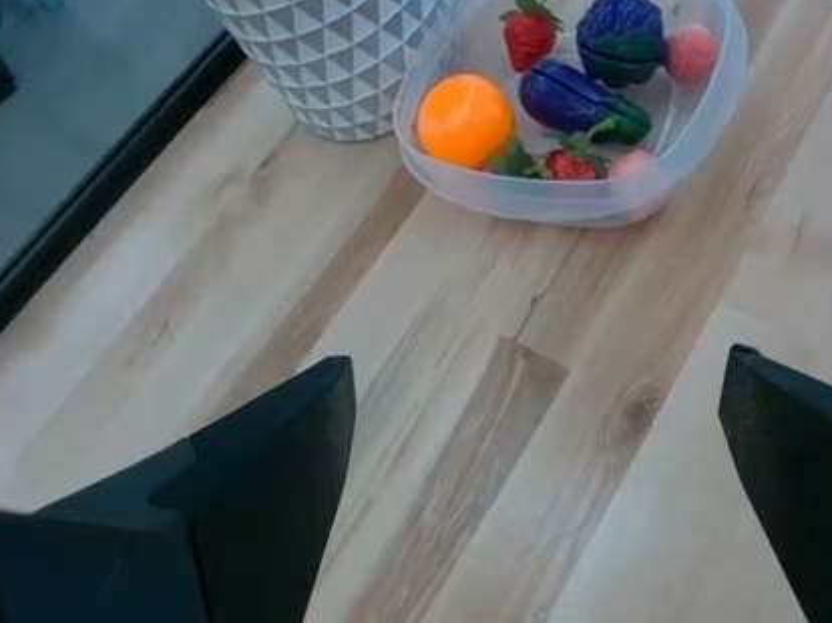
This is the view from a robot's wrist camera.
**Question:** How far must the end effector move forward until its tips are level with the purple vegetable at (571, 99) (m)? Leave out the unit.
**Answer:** 0.252

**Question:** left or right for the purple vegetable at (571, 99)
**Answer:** right

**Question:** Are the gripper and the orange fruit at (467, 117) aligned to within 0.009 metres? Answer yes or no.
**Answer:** No.

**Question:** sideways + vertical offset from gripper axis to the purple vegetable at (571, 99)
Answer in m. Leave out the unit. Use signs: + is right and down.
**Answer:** 0.041, -0.022

